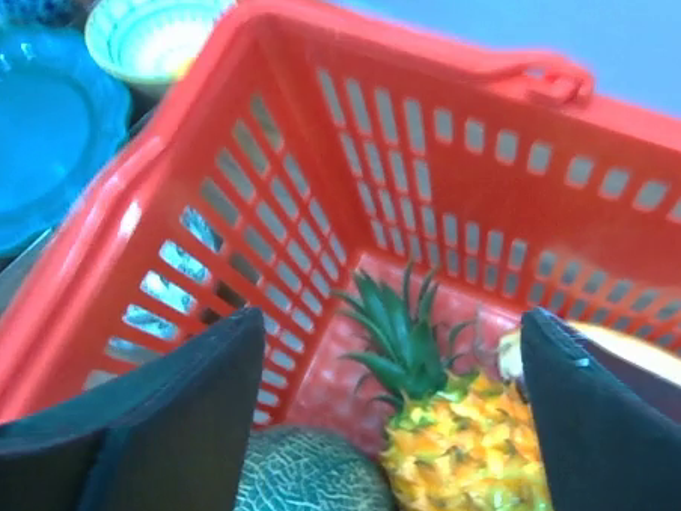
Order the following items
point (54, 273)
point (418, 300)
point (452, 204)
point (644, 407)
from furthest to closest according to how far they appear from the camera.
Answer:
point (418, 300) > point (452, 204) > point (54, 273) > point (644, 407)

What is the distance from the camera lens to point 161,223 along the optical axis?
252 mm

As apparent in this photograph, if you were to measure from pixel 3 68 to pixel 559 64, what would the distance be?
1.599 feet

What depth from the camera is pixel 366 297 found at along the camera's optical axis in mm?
412

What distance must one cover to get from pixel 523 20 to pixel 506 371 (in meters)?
0.269

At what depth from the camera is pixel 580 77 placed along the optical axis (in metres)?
0.219

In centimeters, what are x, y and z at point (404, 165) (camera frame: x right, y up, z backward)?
(3.5, 4.9, -32.0)

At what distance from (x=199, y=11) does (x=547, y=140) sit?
1.211 ft

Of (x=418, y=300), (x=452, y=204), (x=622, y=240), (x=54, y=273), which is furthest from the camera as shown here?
(x=418, y=300)

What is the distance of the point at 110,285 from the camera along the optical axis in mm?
237

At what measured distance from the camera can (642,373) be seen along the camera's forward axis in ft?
0.310

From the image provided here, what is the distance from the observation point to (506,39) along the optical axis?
47.6 centimetres

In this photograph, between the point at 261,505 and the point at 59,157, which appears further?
the point at 59,157

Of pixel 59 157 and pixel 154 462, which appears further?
pixel 59 157

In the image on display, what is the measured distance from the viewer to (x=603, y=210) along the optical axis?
27.1 cm

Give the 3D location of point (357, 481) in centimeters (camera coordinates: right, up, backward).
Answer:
(1.0, -12.2, -32.2)

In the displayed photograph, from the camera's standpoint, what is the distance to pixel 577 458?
9.9cm

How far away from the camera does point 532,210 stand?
301mm

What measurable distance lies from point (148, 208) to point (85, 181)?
0.263 meters

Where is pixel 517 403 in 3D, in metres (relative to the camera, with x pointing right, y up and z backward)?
(0.102, -0.085, -0.334)

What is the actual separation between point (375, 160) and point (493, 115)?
0.353 ft

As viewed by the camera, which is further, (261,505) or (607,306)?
(607,306)

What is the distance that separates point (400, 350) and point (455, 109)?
0.183 m
